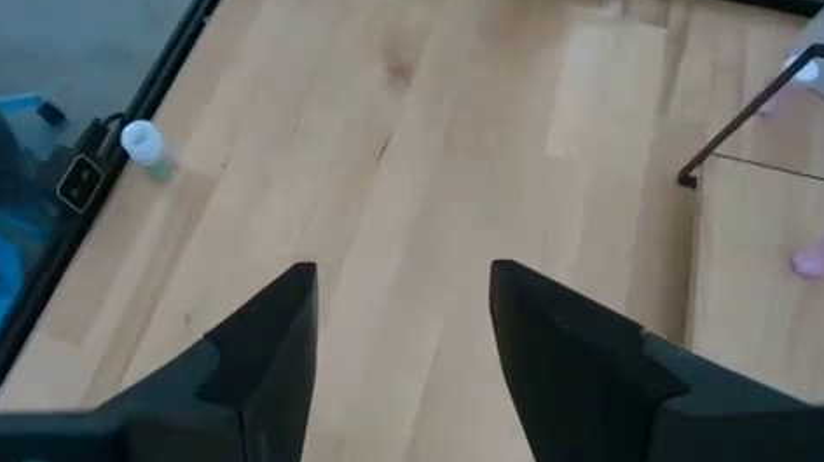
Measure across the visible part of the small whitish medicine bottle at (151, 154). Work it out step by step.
Real size ~ 6.2 cm
Edge pixels: (130, 124), (168, 177)
Apparent size = sqrt((168 - 130)**2 + (177 - 124)**2) = 65 px
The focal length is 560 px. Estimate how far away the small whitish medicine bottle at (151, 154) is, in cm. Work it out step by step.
Depth = focal length * real size / apparent size = 560 * 6.2 / 65 = 53.4 cm
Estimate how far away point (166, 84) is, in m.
0.60
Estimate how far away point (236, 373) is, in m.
0.06
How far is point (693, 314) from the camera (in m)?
0.42
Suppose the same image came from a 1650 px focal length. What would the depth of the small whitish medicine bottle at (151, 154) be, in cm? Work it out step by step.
Depth = focal length * real size / apparent size = 1650 * 6.2 / 65 = 157.4 cm
